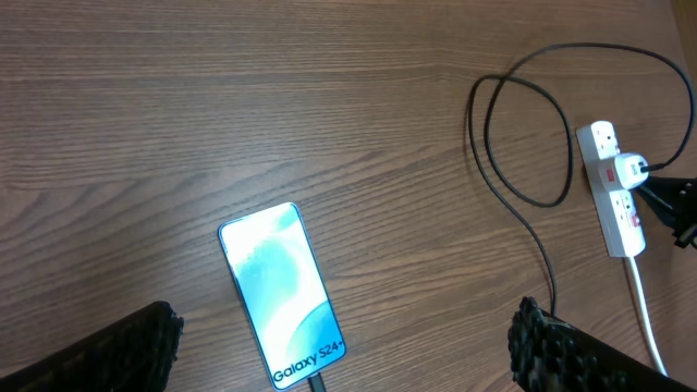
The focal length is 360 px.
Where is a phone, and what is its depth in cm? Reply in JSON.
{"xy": [265, 240], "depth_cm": 32.4}
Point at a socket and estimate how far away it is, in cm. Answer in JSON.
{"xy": [621, 223], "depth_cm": 51.8}
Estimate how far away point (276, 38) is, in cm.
36.7
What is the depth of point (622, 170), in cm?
49.1
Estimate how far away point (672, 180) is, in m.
0.505
